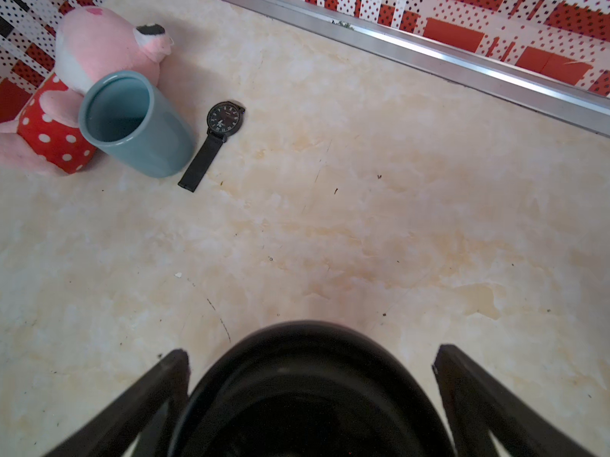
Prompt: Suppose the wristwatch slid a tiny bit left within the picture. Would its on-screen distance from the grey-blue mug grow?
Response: no

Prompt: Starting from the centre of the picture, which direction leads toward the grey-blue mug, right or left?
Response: left

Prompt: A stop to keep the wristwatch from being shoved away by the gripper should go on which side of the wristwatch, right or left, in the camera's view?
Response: left

